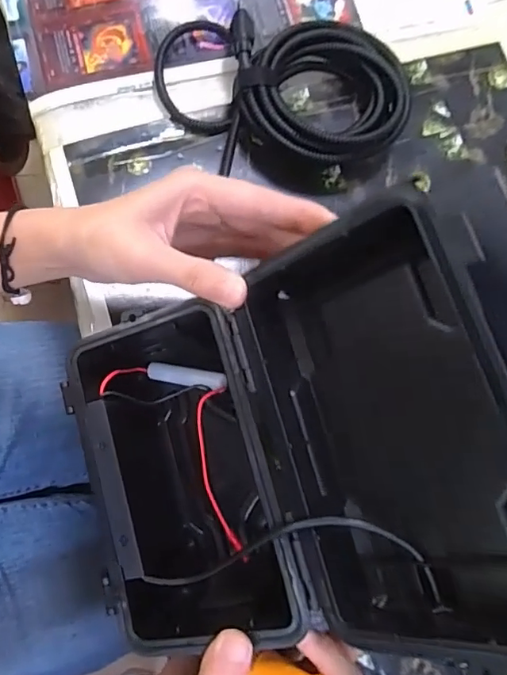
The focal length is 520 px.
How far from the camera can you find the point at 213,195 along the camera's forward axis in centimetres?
27.2

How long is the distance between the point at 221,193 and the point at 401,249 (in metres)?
0.087

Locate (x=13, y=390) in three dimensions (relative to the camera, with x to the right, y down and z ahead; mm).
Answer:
(-236, 54, 449)

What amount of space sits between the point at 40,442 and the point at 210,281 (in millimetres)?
297

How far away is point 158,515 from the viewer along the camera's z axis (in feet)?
1.122

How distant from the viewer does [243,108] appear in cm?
41.5

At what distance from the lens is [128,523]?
272 millimetres

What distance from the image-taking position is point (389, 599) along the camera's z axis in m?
0.256

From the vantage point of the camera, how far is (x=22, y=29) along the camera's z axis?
0.405 metres

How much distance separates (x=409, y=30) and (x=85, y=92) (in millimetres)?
277

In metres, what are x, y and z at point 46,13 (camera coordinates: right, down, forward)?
(-0.180, -0.269, 0.412)

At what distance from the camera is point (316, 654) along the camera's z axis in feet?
0.844

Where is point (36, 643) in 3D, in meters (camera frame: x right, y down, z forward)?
(-0.197, 0.277, 0.410)

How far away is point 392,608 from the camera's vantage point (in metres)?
0.254

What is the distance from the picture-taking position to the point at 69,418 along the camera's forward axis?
1.553ft

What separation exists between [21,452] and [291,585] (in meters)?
0.313
